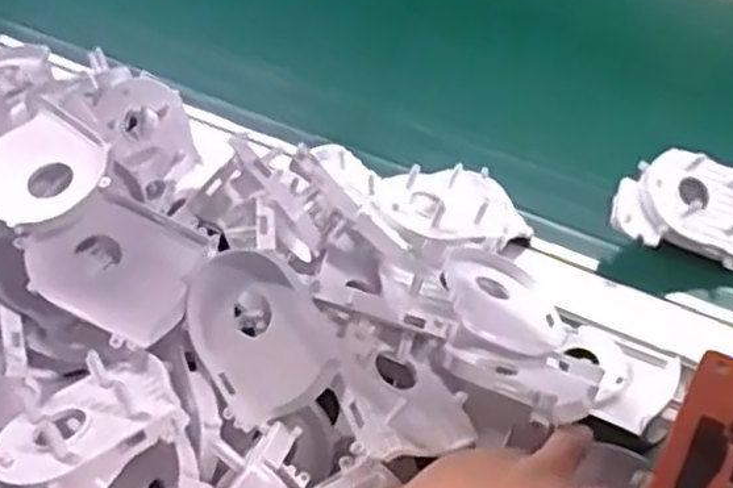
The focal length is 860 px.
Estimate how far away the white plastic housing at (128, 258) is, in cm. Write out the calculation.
Endpoints: (23, 238), (183, 318)
True span ≈ 9.0 cm
Apparent span = √((183 − 23)² + (318 − 238)²) = 179 px
Depth = focal length × true span ÷ apparent span = 860 × 9.0 ÷ 179 = 43.2 cm
